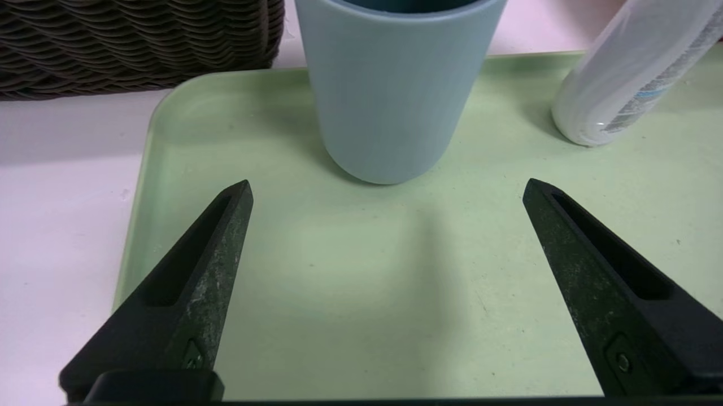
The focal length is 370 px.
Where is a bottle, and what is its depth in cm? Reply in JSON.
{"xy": [632, 73], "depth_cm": 16.1}
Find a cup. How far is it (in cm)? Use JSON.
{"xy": [396, 90], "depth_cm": 12.0}
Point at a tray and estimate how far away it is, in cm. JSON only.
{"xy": [362, 315], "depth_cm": 16.5}
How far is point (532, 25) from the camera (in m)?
0.253
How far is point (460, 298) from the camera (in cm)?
16.8
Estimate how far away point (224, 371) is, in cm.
15.5
